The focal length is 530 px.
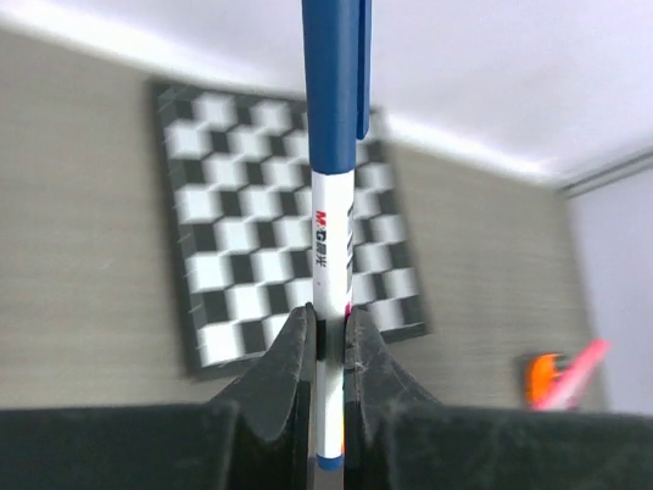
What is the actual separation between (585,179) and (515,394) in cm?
46.8

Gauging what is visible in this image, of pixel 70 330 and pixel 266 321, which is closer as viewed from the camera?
pixel 70 330

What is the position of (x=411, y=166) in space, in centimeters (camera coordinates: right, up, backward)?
(12.5, 11.5, -77.5)

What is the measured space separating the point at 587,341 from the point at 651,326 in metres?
0.107

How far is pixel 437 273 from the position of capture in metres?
0.741

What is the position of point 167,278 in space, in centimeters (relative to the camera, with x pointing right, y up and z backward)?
(-15.6, -3.3, -51.9)

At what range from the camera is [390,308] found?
2.121 feet

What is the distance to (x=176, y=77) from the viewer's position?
584 mm

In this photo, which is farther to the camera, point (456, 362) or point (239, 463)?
point (456, 362)

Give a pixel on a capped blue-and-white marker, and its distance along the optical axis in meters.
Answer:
[334, 165], 0.118 meters

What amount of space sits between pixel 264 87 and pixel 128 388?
0.382 metres

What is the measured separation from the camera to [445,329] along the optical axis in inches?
28.25

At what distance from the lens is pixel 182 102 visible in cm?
56.5

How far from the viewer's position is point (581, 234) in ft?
3.284

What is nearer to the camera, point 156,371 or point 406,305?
point 156,371

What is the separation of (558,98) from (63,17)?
0.627 meters

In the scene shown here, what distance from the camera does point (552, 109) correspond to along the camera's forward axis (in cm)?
76.7

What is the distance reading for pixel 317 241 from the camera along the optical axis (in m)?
0.127
